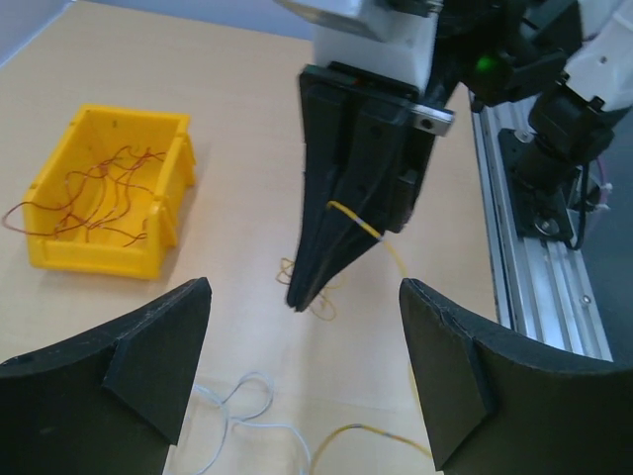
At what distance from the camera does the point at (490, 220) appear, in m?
0.49 m
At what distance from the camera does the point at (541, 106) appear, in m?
0.44 m
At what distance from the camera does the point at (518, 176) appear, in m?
0.51 m
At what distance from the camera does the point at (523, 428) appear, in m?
0.06 m
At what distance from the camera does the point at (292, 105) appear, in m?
0.57 m
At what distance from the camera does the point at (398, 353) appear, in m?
0.38 m
